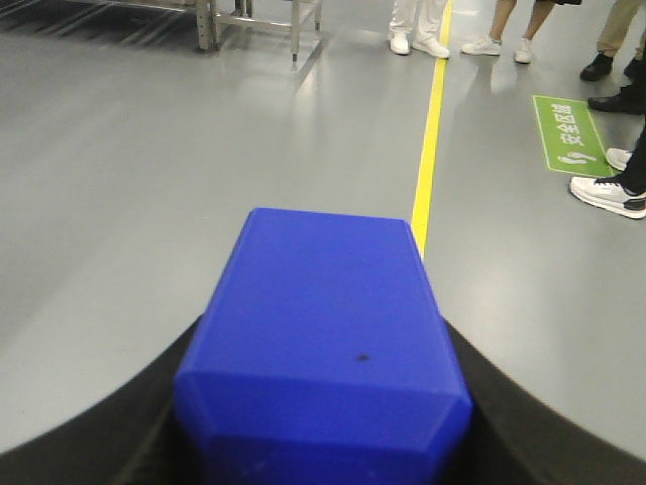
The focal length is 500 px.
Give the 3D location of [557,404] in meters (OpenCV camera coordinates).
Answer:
(0.578, 0.437, 1.232)

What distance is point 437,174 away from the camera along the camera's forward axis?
2021 millimetres

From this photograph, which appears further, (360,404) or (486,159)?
(486,159)

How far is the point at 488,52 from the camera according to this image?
10.201 ft

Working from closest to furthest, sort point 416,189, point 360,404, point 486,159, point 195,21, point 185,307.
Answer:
1. point 360,404
2. point 185,307
3. point 416,189
4. point 486,159
5. point 195,21

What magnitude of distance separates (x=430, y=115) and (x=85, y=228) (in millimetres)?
1612

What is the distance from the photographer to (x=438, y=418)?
7.9 centimetres

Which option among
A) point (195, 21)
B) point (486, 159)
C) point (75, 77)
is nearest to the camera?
point (486, 159)

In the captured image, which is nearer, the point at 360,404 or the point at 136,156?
the point at 360,404

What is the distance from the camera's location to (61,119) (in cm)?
219.9

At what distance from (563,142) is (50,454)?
8.306ft

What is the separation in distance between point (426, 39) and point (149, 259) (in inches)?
91.55

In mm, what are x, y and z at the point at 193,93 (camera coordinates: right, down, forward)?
(-632, -654, 2472)

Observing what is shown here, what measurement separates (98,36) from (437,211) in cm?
236.2

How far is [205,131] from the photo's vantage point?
2187 millimetres

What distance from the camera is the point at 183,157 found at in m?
2.019

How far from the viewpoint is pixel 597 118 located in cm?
251.0

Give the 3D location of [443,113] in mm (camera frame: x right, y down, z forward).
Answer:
(598, -552, 2455)

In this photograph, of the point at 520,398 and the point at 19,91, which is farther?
the point at 19,91

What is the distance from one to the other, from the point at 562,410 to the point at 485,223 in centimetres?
72.8

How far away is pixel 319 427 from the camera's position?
80mm

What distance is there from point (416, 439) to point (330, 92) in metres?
2.591

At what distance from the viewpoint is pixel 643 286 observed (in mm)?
1584
